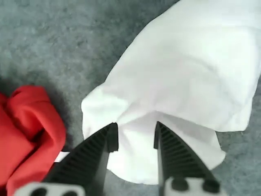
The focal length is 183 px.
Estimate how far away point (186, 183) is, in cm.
7.4
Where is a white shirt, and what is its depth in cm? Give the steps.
Pixel: (183, 69)
Edge pixels: (90, 92), (254, 92)
Size in the image = 254 - 90 = 164 px
Actual size: about 16.7 cm
Depth = focal length * actual size / size in the image = 183 * 16.7 / 164 = 18.6 cm
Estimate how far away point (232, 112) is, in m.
0.19
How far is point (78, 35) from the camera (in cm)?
19.2
